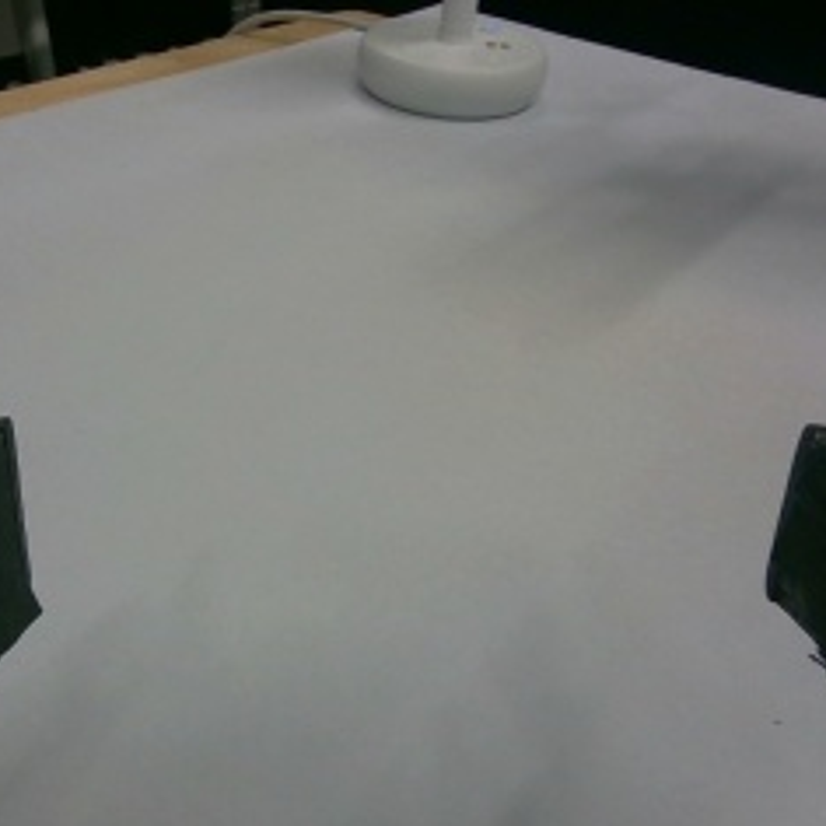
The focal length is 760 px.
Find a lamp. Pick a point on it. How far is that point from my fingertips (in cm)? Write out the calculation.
Where the fingertips would meet: at (390, 470), depth ≈ 11.4 cm
Lamp: at (453, 68), depth ≈ 43.4 cm
Forward = object depth - fingertip depth = 43.4 - 11.4 = 32.0 cm
Right of the fingertips ≈ 6.3 cm
Down from the fingertips ≈ -20.9 cm
Total distance = √(forward² + right² + down²) = √(32.0² + 6.3² + (-20.9)²) = 38.7 cm
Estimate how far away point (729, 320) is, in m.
0.300
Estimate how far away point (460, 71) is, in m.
0.433
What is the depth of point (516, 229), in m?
0.351
